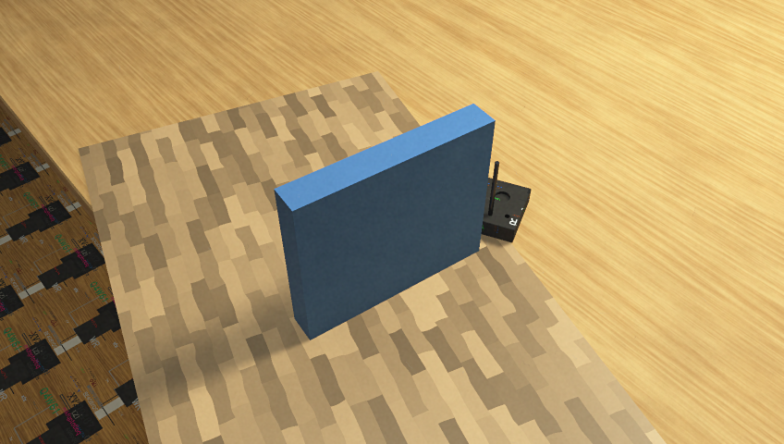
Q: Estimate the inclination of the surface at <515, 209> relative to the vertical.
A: 90 degrees
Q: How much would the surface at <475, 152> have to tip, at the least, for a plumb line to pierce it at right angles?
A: 90 degrees
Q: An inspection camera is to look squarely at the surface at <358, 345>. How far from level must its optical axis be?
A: 90 degrees
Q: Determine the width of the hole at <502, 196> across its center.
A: 1.6 centimetres
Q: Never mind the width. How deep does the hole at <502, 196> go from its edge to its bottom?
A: 0.4 centimetres
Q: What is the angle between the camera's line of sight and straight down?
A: 44 degrees
